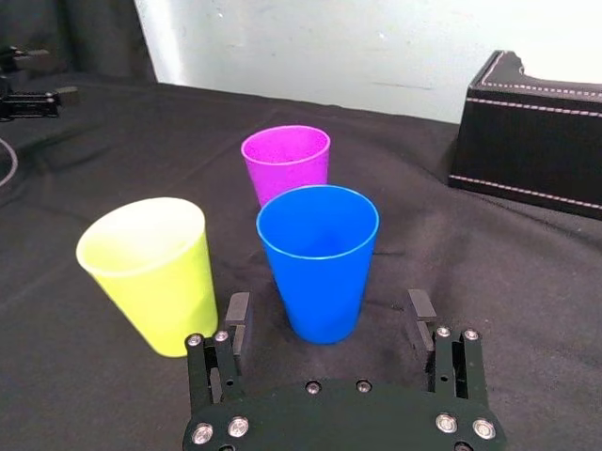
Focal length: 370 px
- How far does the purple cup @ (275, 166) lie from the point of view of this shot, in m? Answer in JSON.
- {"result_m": 0.237}
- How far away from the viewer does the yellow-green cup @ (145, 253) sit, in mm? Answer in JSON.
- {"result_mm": 224}
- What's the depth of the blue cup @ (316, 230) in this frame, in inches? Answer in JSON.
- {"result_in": 9.1}
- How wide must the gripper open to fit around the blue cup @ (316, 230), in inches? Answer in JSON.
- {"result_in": 2.2}
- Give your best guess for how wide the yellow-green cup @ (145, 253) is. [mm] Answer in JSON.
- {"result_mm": 58}
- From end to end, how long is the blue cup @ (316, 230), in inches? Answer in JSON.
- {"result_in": 3.6}
